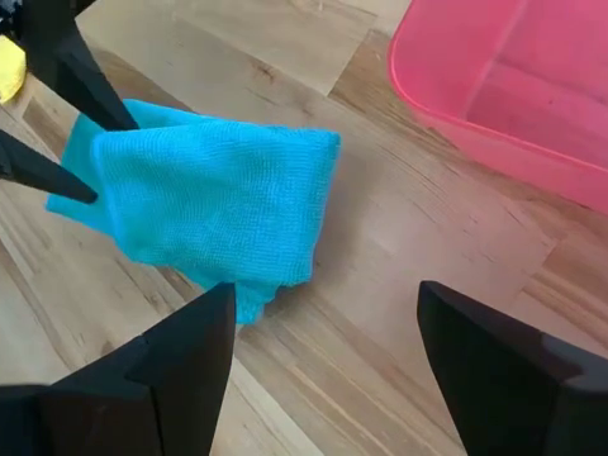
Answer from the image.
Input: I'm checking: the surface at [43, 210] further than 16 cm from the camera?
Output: Yep.
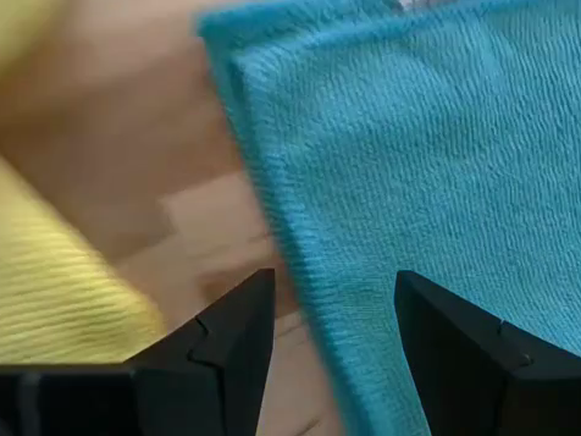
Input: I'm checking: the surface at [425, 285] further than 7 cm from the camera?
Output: Yep.
